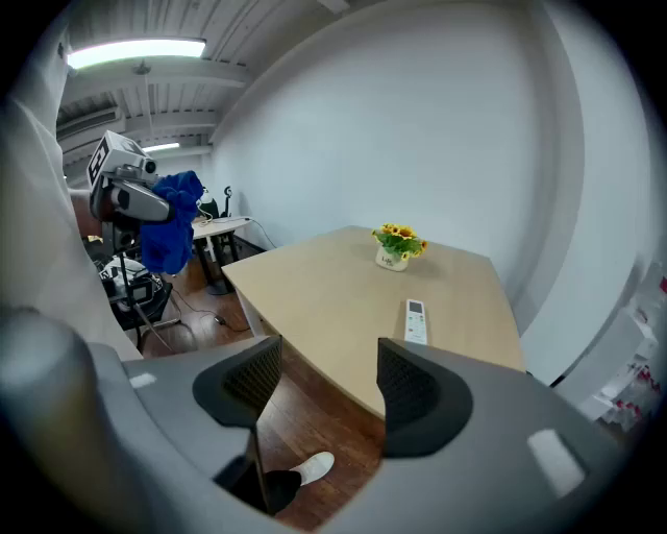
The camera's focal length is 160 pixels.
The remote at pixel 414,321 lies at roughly 0.322 m from the camera.
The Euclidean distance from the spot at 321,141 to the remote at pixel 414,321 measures 1.402 m.
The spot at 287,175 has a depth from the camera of 1.473 m.
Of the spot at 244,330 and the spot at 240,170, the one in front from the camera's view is the spot at 244,330.
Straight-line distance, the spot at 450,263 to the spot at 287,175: 1.610 m.
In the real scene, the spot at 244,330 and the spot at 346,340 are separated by 1.149 m, point to point.
